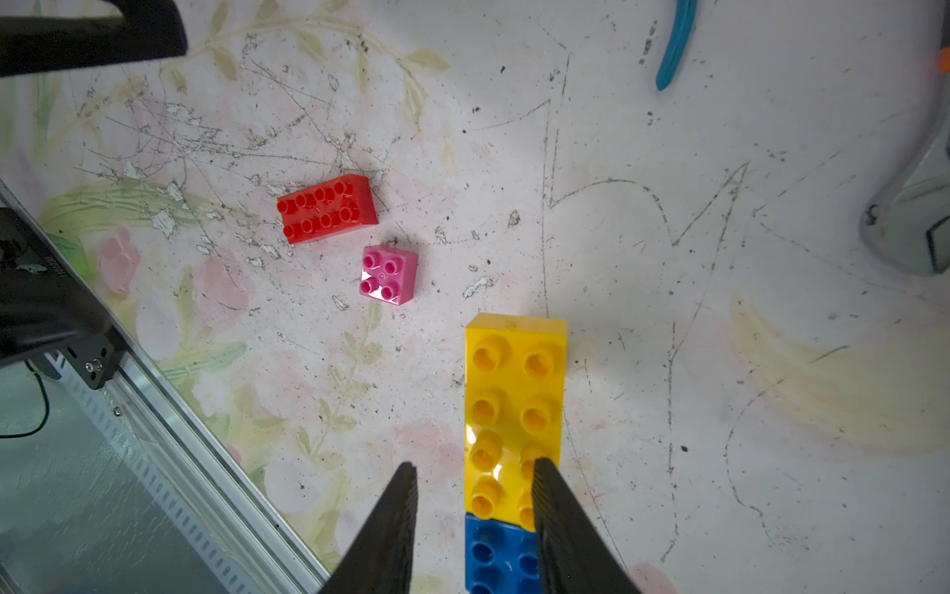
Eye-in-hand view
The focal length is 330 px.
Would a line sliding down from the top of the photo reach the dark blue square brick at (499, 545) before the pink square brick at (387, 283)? no
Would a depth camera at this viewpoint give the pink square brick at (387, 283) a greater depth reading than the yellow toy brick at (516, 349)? yes
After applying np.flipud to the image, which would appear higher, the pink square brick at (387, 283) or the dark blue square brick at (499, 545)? the dark blue square brick
